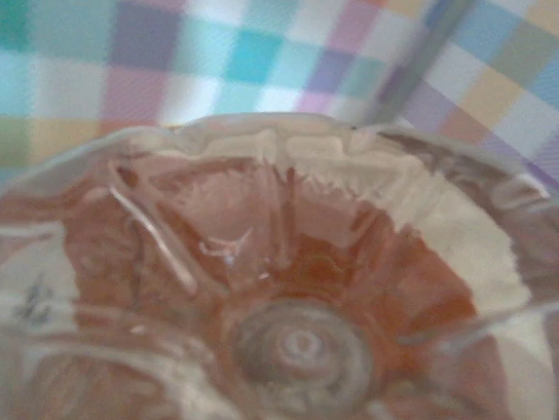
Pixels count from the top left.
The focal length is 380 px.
the point at x=335, y=103 camera depth (mm):
788
direct distance the point at x=442, y=35–the point at x=335, y=103 (mm):
250
distance from camera to the point at x=130, y=48 (mm):
498
the point at x=495, y=88 depth from viewpoint (mm):
708
measured depth of the point at x=211, y=39 (mm):
548
depth to the point at x=442, y=35 (mm):
760
sensor-to-point at x=528, y=95 distance (mm):
668
the point at x=429, y=91 depth value (mm):
809
